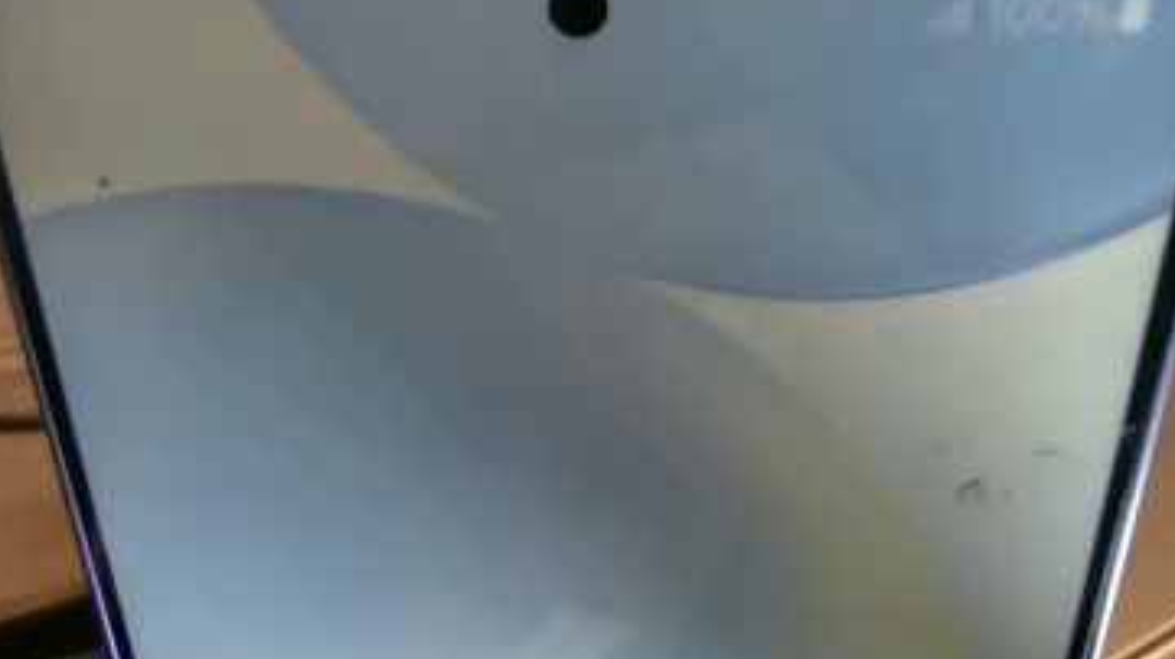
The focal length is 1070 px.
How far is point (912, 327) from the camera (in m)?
0.067
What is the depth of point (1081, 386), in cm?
6.8
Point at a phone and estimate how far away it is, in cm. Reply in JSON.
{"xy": [602, 239], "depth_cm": 6.6}
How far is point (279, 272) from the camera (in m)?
0.069
